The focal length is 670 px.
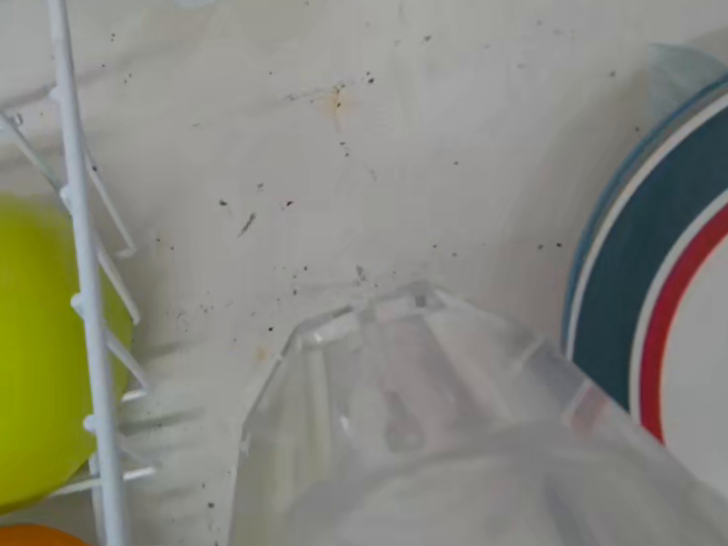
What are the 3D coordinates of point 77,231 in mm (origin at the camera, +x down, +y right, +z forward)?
(-8, -65, 140)

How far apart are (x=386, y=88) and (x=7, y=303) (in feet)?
0.546

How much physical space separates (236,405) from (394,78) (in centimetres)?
13.7

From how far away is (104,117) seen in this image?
0.930ft

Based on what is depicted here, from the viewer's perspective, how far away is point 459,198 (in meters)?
0.260

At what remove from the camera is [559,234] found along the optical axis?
0.253m

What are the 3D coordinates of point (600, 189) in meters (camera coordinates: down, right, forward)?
(-0.027, 0.078, 0.258)

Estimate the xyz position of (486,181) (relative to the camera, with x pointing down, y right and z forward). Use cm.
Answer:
(-3.1, 4.1, 26.1)

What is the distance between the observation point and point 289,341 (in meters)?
0.246

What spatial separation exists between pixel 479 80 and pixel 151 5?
0.152 m

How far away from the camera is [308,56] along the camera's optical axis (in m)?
0.284

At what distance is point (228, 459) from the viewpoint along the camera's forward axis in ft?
0.775

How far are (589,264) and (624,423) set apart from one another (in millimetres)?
45

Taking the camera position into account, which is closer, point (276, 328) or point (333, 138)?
point (276, 328)

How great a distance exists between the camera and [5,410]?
184 millimetres

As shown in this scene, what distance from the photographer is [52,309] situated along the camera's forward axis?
195 mm

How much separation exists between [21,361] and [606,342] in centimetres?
17.0

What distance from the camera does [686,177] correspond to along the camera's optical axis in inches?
8.56

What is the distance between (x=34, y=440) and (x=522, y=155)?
7.72 inches
